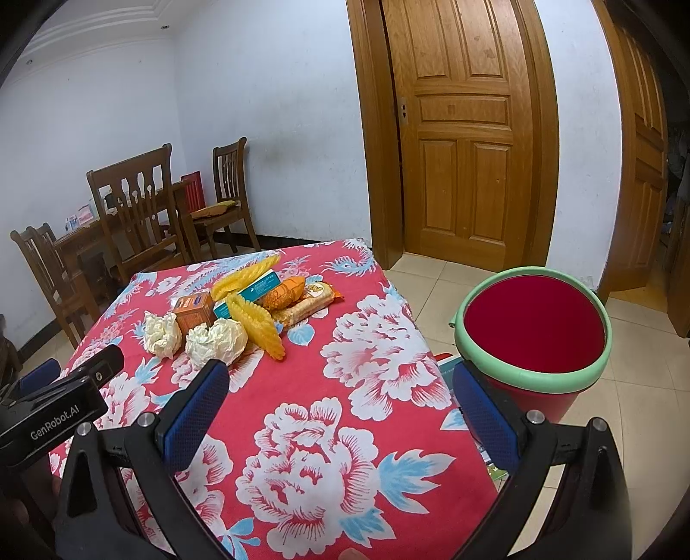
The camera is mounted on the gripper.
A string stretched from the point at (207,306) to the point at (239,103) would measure 1.93 meters.
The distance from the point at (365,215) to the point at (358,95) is 0.69 meters.
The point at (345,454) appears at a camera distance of 0.17 meters.
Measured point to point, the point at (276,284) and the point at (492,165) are 1.37 meters apart.
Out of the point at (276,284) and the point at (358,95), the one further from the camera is the point at (358,95).
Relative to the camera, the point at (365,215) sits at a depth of 1.49 meters.
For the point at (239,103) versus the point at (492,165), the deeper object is the point at (239,103).
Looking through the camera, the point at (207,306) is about 0.31 meters away.
